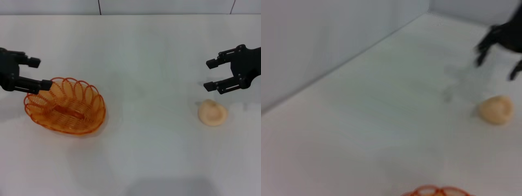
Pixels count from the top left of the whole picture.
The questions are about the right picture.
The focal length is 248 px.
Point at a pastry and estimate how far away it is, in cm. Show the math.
Position in the image: (495, 109)
Edges: (491, 97), (500, 125)
Size in pixels = sqrt((500 - 491)^2 + (125 - 97)^2) = 29 px
Actual size ≈ 5.6 cm
Distance from the camera = focal length * actual size / size in pixels = 248 * 5.6 / 29 = 47.9 cm
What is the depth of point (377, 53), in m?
0.665
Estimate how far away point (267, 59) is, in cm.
41.8
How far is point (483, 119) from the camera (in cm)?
49.7
